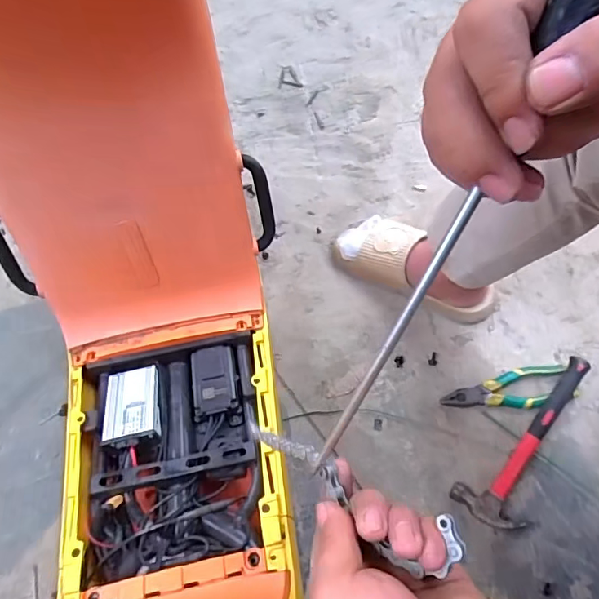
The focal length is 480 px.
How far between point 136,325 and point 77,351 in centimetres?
9.1

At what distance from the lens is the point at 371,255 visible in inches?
31.60

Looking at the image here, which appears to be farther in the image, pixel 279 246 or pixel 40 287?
pixel 279 246

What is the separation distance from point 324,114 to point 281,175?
18.1 centimetres

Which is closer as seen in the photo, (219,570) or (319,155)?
(219,570)

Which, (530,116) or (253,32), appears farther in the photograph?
(253,32)

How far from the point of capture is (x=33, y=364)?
0.806 meters

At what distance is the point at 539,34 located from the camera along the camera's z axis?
0.168 meters

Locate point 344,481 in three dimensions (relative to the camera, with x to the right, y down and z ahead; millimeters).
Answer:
(27, 110, 291)

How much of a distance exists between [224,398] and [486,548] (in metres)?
0.410

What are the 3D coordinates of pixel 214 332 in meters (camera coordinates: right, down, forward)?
(-0.120, 0.046, 0.676)

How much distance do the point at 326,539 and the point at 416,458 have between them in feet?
1.631

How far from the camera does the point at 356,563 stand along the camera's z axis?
0.775ft

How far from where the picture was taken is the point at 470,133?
176 millimetres

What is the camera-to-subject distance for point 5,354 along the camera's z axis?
812mm

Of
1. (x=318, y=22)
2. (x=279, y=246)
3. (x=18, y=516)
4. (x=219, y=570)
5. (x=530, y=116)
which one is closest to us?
(x=530, y=116)

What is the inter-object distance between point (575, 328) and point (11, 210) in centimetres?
83.0

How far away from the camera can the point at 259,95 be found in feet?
3.402

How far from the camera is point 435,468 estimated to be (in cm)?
71.0

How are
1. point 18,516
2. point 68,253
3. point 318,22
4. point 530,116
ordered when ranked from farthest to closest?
point 318,22 → point 18,516 → point 68,253 → point 530,116

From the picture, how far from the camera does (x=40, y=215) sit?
59.4 centimetres

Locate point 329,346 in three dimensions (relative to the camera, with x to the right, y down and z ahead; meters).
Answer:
(0.050, 0.078, 0.799)

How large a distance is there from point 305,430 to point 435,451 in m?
0.196
